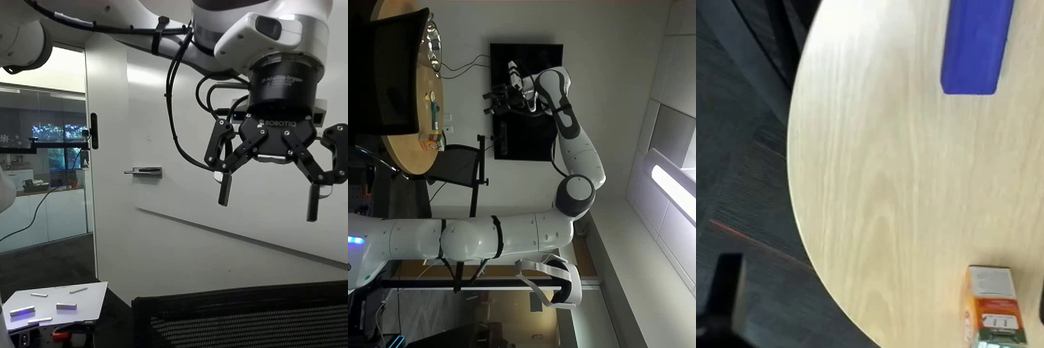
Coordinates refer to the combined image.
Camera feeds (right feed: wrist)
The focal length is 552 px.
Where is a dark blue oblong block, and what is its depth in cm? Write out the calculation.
Pixel: (981, 21)
Edges: (947, 15), (1009, 24)
Size in pixels = √((1009 − 947)² + (24 − 15)²) = 63 px
True size ≈ 5.5 cm
Depth = focal length × true size / size in pixels = 552 × 5.5 / 63 = 48.2 cm
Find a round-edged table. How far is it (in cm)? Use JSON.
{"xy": [875, 166], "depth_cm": 61.8}
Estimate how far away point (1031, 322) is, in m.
0.740
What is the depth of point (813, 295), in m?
1.851
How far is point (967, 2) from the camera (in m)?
0.481
